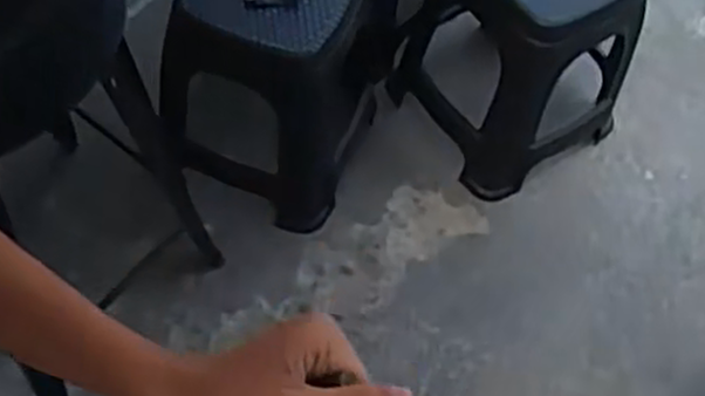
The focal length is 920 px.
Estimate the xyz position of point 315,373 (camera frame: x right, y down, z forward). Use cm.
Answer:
(-2.0, 9.2, 49.0)

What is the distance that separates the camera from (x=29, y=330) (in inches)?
19.91

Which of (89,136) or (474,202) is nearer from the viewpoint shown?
(89,136)

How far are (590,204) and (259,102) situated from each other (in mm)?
767

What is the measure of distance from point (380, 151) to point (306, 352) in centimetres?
149.9

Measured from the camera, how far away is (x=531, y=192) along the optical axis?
1.941 m

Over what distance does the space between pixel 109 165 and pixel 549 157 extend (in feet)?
2.989

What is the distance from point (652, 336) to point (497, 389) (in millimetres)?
314

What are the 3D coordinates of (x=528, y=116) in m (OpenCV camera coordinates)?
(0.337, -0.156, 1.766)

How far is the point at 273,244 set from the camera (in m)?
1.822

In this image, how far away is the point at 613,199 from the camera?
1.945 m

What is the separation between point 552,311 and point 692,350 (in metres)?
0.264

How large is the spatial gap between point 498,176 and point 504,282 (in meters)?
0.220

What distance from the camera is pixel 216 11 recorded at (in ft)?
4.974

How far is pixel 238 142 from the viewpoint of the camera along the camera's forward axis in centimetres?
168.1

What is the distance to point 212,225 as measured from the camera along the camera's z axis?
5.882ft

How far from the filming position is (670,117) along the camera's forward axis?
2075 mm

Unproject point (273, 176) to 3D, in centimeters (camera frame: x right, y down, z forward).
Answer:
(-14.8, -4.1, 172.7)

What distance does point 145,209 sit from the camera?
1.751 m

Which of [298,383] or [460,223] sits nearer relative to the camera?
[298,383]

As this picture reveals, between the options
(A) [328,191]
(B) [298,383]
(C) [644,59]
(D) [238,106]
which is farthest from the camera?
(C) [644,59]

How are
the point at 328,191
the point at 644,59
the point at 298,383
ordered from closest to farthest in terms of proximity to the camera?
the point at 298,383 → the point at 328,191 → the point at 644,59
